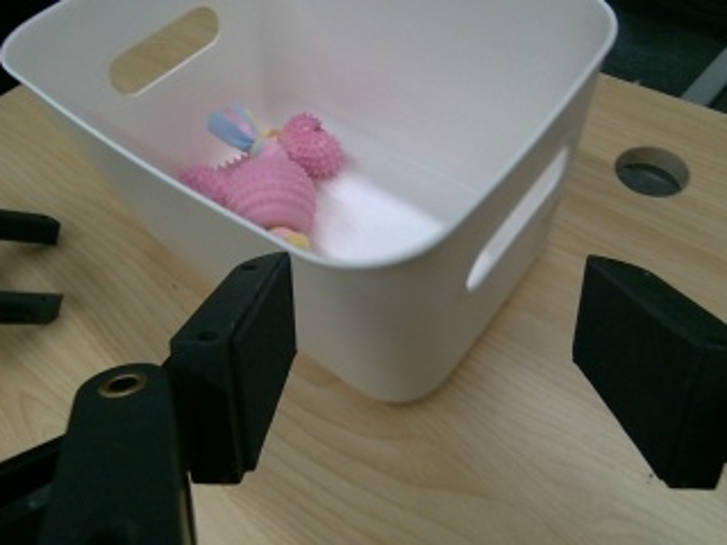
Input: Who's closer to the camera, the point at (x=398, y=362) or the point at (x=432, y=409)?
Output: The point at (x=398, y=362)
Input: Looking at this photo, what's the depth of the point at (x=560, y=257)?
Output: 0.307 metres
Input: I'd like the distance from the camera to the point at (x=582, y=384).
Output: 0.260 metres
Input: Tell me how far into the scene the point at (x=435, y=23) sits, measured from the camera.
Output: 0.278 metres
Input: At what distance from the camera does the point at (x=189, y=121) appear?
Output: 0.356 metres
